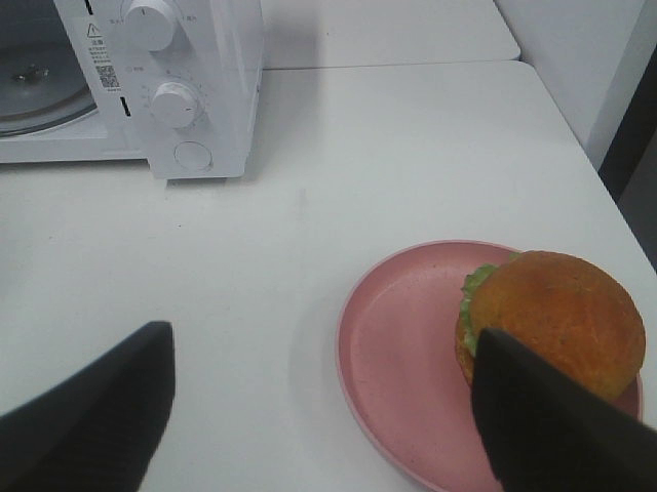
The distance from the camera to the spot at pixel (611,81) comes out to 50.9 centimetres.
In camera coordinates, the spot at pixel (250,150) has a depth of 57.5 centimetres.
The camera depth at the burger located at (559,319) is 30.0 centimetres.
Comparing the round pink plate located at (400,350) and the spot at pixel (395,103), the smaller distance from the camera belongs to the round pink plate located at (400,350).
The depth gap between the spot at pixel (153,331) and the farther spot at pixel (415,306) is 31.2 centimetres.
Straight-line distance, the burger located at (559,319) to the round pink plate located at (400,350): 12.9 centimetres.
